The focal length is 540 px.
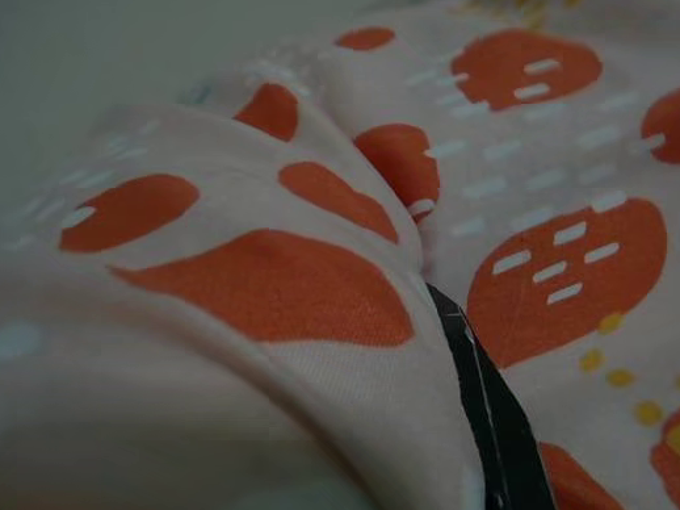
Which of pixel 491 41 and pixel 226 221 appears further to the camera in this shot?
pixel 491 41

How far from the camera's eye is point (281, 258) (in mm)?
66

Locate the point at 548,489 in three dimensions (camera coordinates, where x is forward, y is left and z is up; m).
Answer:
(0.062, -0.024, -0.027)

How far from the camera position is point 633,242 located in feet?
0.329

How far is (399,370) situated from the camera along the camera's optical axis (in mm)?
62

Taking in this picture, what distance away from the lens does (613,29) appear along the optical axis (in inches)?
4.88

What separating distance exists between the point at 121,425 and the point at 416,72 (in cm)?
10.2

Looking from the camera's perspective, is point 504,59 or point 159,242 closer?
point 159,242

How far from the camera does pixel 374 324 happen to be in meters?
0.064

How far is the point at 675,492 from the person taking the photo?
2.90 inches

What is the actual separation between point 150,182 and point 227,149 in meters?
0.017

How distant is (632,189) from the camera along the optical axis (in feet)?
0.343

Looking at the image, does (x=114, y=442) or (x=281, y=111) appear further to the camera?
(x=281, y=111)

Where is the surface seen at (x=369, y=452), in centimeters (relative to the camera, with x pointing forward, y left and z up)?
(5.8, -0.3, -2.1)

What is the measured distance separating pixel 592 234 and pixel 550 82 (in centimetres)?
3.7

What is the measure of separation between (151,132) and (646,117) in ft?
0.314

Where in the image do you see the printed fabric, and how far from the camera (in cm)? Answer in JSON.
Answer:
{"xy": [327, 264], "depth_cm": 6.7}

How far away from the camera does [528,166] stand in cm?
10.9
